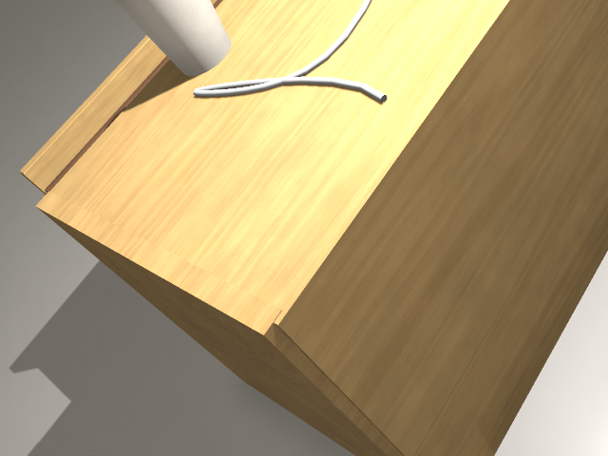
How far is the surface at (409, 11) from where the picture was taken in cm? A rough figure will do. 44 cm
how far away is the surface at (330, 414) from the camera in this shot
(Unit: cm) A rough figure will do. 45 cm
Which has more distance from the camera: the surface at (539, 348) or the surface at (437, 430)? The surface at (539, 348)
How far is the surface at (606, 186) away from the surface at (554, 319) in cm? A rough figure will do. 13 cm
